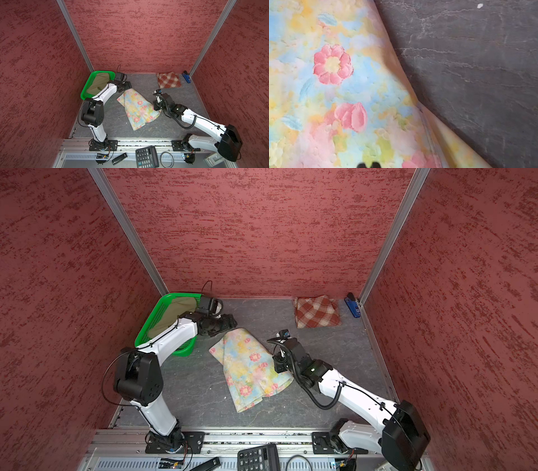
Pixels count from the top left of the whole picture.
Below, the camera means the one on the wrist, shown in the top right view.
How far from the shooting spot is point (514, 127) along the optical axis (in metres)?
0.252

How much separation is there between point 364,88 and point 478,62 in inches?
5.22

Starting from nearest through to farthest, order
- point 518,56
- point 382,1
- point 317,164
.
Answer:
point 317,164
point 518,56
point 382,1

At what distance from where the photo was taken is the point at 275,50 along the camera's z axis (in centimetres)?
25.0

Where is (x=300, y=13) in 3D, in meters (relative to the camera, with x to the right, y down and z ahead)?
(-0.132, -0.084, 0.259)

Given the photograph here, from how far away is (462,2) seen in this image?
0.943ft

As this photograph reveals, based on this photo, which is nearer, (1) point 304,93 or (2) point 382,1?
(1) point 304,93

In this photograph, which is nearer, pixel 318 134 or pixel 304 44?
pixel 318 134

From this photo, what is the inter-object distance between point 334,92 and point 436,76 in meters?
0.117

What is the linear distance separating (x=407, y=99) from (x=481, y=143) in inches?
3.31

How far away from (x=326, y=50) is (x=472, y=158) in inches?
7.20

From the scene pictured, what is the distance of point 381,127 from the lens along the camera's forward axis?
0.225 meters

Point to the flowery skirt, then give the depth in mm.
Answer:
(312,77), 244 mm

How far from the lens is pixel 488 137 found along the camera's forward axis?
252 mm

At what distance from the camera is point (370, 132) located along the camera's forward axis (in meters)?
0.222

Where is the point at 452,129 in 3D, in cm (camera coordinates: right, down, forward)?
(4.8, 4.3, 25.5)

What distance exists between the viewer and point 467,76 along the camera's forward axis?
0.267 m

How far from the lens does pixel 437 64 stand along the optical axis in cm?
27.1
